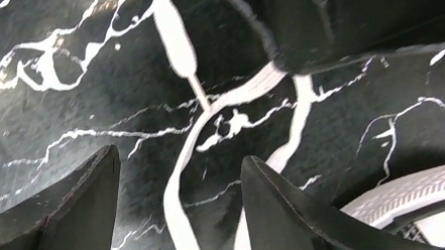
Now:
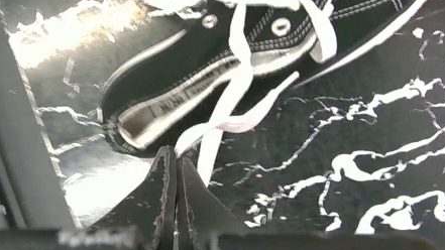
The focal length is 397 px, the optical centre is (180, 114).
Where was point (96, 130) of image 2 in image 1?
out of view
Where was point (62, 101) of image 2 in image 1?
out of view
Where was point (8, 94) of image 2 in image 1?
out of view
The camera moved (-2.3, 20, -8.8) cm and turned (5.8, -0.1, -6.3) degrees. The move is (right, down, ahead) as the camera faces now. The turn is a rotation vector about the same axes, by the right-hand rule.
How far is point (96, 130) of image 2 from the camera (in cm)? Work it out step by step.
In image 1: out of view, so can't triangulate
Estimated depth: about 26.1 cm
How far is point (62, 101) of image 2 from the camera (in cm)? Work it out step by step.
In image 1: out of view, so can't triangulate
Estimated depth: about 26.2 cm
